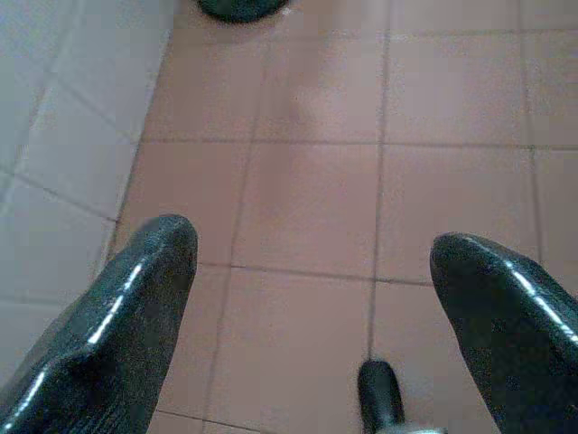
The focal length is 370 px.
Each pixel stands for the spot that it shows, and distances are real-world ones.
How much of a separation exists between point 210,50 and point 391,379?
859 millimetres

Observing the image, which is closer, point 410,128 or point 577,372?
point 577,372

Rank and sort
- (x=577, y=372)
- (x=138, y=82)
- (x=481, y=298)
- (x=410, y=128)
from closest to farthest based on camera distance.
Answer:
1. (x=577, y=372)
2. (x=481, y=298)
3. (x=410, y=128)
4. (x=138, y=82)

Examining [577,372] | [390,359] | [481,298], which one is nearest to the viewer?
[577,372]

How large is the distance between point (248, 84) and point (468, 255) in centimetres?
86.6

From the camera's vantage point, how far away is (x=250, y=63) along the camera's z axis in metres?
0.891

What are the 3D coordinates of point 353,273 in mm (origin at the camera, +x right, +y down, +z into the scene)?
(120, 112, 700)

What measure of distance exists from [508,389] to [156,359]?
69mm

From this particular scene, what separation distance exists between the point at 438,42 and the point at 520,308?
0.914 metres

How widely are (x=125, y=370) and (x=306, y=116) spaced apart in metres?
0.805

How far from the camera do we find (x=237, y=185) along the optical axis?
805mm

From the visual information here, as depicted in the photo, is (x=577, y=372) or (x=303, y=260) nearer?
(x=577, y=372)

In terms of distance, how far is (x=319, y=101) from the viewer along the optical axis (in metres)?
0.828

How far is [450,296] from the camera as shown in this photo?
9.3 cm

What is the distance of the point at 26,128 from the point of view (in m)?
0.600

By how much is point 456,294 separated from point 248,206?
28.00 inches

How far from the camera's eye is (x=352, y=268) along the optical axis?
0.704 m

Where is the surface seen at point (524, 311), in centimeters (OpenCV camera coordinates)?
(4.2, 1.7, 6.4)

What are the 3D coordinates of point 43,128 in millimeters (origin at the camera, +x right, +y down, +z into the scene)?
(-435, -152, 633)

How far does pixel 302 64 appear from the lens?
2.830ft

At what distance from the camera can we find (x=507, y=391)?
7.0 centimetres

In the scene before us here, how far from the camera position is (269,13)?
36.46 inches

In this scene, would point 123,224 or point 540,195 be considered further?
point 123,224
